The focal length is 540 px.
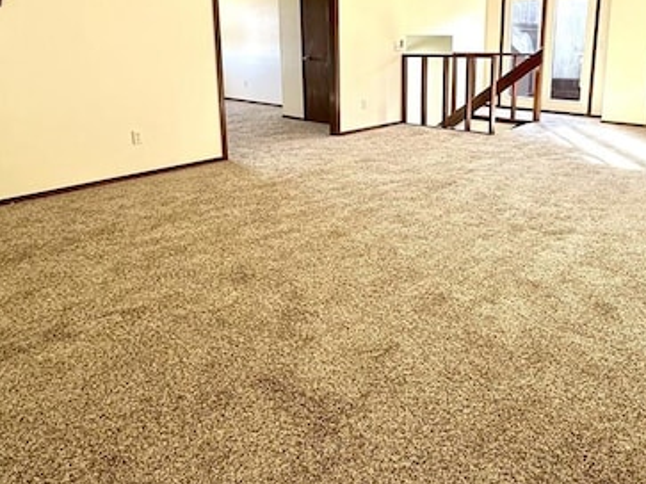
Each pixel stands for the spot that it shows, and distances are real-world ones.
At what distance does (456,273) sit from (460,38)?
6.38 m

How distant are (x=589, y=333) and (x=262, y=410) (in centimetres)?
129

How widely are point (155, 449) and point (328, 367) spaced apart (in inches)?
24.2

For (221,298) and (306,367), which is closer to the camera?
(306,367)

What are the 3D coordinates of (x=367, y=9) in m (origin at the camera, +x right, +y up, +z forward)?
(0.55, 2.85, 6.34)

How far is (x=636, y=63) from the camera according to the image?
662cm

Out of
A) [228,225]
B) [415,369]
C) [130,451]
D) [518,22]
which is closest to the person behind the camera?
[130,451]

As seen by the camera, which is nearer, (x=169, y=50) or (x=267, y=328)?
(x=267, y=328)

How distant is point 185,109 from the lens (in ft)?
16.1

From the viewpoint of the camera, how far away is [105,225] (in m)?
3.54

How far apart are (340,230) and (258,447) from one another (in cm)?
184

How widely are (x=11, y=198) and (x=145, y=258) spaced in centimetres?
173

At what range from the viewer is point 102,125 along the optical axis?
173 inches

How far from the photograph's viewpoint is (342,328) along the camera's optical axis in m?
2.21

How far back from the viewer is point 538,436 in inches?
62.5

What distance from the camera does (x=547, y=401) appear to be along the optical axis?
173cm

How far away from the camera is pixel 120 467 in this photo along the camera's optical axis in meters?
1.58

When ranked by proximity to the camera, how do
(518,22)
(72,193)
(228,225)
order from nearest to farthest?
(228,225) → (72,193) → (518,22)

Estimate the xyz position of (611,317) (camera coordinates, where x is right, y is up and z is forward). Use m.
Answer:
(1.21, -0.31, 2.21)

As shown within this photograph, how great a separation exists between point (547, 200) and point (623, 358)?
2.07m

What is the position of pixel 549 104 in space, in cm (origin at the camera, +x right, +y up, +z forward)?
(358, 219, 813)

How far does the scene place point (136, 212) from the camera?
3776 mm
